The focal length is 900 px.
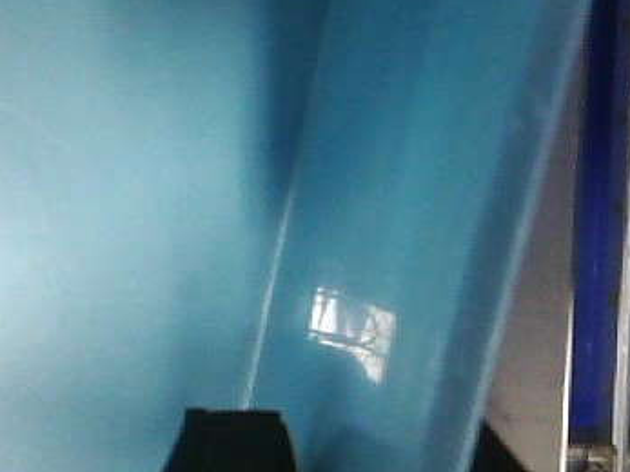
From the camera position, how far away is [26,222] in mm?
171

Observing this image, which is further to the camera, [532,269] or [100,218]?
[532,269]

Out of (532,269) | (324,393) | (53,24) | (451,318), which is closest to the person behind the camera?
(451,318)

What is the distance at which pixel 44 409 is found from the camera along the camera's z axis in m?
0.180

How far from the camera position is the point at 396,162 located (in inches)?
4.31

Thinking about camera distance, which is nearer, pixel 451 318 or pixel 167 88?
pixel 451 318

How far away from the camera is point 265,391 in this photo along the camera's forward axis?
0.176m

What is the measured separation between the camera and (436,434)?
0.075 meters

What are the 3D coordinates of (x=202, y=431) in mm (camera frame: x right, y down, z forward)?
(-13, 23, 105)

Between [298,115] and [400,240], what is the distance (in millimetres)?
83

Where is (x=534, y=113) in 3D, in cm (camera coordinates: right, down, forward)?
(1.7, -1.0, 7.1)

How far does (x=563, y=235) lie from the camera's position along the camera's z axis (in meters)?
0.297

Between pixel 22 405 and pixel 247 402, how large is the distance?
44 mm

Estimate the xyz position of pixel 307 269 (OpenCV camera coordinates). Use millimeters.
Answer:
(-1, 6, 158)

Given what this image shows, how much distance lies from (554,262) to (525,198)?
0.756ft

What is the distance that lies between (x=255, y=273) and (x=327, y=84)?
0.042m

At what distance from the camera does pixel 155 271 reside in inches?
6.91

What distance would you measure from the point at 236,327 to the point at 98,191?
0.129 ft

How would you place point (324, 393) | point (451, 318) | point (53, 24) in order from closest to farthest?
1. point (451, 318)
2. point (324, 393)
3. point (53, 24)

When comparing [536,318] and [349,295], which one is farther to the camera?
[536,318]

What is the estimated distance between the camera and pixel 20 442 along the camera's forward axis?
0.594 feet

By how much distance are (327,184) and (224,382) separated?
0.175 feet

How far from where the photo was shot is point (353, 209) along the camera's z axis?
131mm
